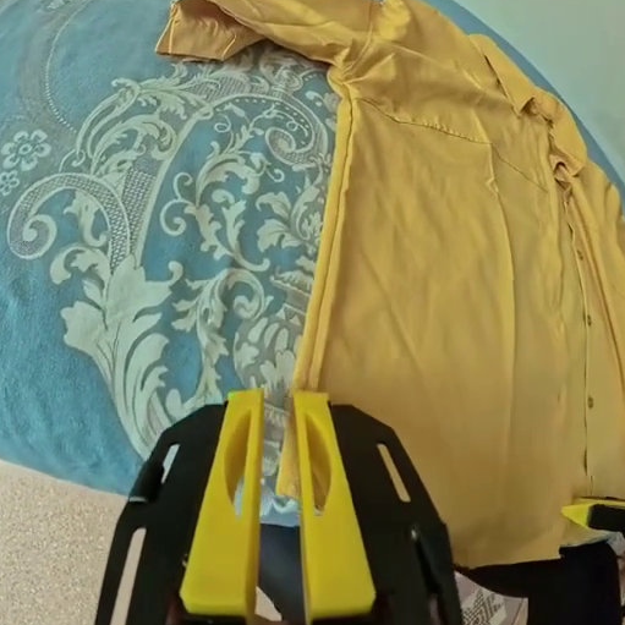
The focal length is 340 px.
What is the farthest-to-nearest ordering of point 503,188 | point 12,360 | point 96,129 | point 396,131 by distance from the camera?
point 503,188
point 396,131
point 96,129
point 12,360

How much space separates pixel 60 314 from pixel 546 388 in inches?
20.31

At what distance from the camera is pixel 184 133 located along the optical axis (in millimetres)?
272

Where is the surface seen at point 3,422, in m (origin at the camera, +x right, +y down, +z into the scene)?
(-0.211, 0.060, 0.165)

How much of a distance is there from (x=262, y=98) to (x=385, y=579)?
38.2 cm

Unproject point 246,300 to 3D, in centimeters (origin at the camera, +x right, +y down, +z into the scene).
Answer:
(-4.8, -1.0, 25.2)

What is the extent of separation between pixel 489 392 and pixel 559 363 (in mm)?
171

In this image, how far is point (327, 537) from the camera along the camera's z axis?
6.4 centimetres

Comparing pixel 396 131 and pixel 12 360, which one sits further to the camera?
pixel 396 131

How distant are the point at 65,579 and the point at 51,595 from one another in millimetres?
77

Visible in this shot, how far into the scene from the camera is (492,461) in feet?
1.018

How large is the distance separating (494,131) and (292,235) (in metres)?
0.429

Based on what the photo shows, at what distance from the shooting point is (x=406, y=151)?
368 millimetres

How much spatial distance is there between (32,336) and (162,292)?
0.096 metres

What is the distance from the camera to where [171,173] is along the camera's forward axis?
25.7 cm

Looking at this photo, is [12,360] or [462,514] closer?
[12,360]

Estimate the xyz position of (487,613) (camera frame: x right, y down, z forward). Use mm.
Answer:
(847, 1250, 1020)

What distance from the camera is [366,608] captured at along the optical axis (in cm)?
4.9

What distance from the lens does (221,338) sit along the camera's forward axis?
0.236 metres

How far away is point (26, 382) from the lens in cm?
17.6

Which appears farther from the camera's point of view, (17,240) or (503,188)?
(503,188)

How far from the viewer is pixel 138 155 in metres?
0.250

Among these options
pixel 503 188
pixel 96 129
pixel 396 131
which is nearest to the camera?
pixel 96 129
